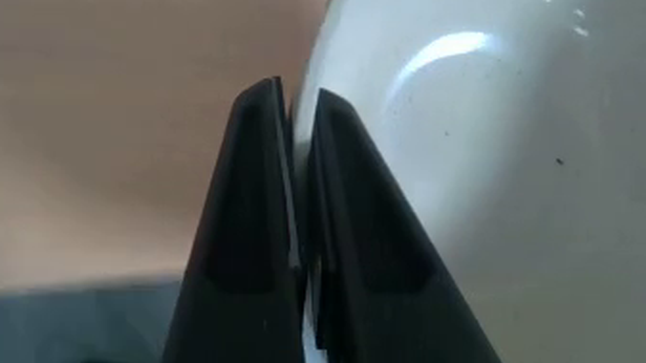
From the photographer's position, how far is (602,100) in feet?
0.554

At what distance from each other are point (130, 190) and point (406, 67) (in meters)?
0.083

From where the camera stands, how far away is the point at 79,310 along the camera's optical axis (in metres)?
0.874

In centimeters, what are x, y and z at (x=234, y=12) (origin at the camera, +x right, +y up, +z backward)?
(-3.0, 5.6, -20.2)

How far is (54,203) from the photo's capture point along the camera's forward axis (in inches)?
6.39

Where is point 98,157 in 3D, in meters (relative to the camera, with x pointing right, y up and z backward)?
(-0.064, 0.007, -0.171)

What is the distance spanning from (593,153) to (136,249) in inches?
4.89

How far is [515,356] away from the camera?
0.162 metres

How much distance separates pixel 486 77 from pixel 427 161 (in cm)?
2.7

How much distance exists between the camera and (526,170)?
17.3 cm

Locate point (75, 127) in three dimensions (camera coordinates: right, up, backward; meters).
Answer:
(-0.070, 0.015, -0.168)

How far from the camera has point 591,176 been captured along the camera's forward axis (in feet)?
0.560

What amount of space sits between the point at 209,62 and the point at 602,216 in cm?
11.9

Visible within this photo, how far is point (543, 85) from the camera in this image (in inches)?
6.70

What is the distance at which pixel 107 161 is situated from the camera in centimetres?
17.2

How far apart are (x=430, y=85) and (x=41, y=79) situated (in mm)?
106

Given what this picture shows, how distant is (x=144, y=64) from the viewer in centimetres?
18.3

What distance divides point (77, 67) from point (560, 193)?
0.447 feet
